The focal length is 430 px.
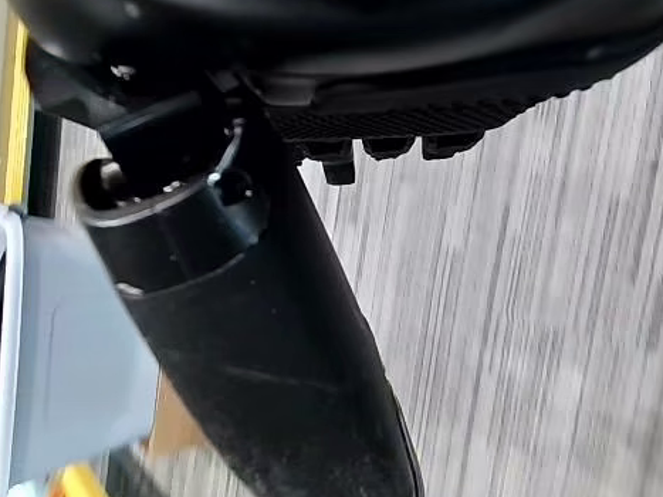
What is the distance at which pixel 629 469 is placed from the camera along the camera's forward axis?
516 mm

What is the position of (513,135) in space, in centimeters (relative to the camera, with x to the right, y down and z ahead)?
(26.8, -16.7, 63.1)

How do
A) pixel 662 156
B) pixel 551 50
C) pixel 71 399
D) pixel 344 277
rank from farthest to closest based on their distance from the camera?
pixel 71 399 > pixel 662 156 > pixel 344 277 > pixel 551 50

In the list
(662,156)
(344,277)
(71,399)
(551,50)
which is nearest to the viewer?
(551,50)

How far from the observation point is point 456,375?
697 millimetres

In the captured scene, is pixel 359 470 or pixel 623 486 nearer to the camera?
pixel 359 470

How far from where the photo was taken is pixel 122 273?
75 mm

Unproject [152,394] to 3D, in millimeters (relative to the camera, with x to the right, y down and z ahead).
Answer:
(-415, 337, 1004)

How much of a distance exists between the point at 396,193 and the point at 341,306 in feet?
2.38

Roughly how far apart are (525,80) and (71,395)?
3.377 feet

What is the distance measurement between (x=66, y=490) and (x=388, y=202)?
3.776 ft

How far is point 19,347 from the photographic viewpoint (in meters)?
0.71

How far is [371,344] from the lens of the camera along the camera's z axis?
0.333 ft

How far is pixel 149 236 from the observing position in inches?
2.85

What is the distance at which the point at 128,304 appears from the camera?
0.08 meters

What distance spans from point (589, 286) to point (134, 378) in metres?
0.91

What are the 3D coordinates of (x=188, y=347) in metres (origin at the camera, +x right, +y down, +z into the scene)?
(-0.027, 0.018, 0.080)

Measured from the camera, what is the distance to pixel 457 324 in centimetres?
69.7

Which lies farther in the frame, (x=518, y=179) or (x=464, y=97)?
(x=518, y=179)

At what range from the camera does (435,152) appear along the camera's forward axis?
0.10 metres

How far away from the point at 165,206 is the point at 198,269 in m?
0.01

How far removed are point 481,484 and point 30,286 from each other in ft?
2.62
